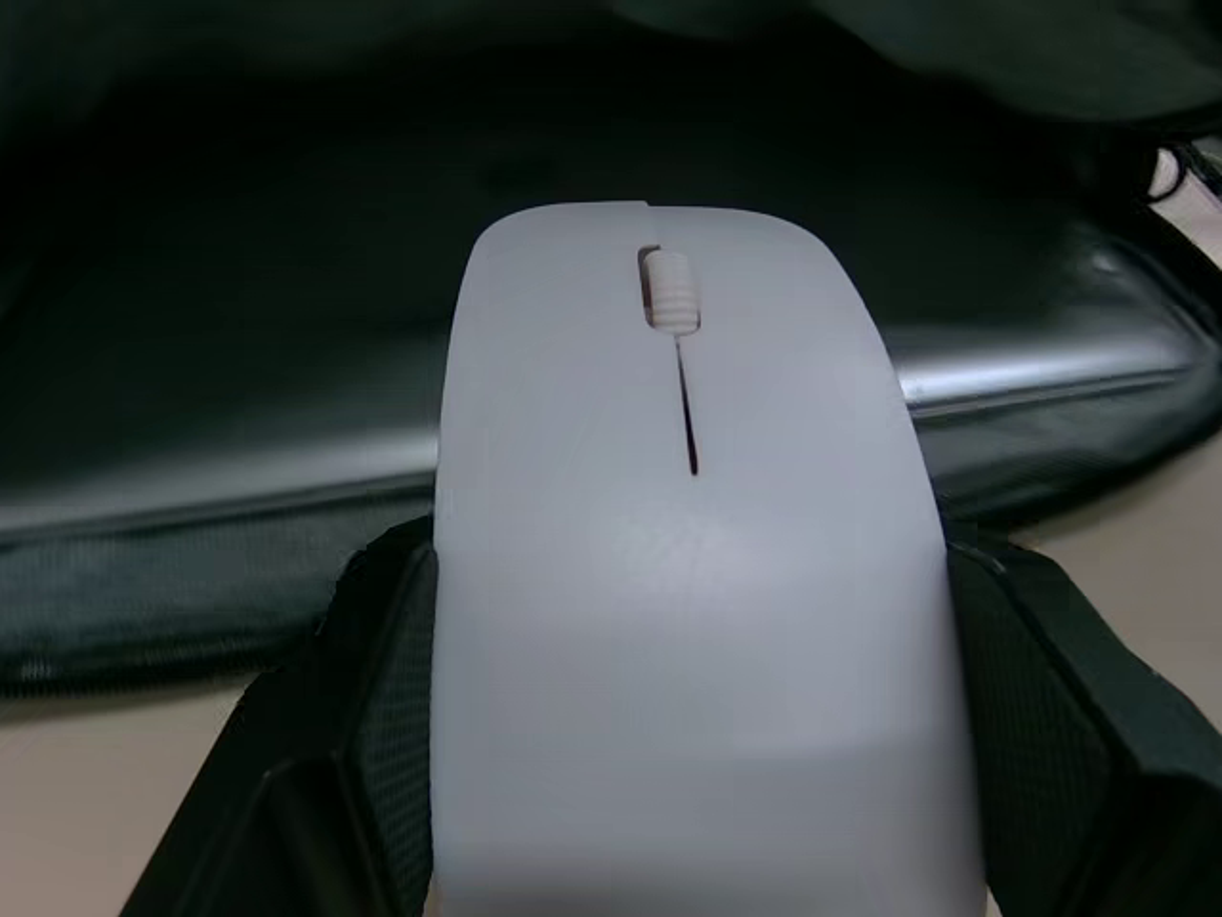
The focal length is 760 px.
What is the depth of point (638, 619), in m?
0.08
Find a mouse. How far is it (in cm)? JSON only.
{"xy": [697, 696], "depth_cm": 7.3}
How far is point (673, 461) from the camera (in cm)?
8.6
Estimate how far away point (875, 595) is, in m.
0.08
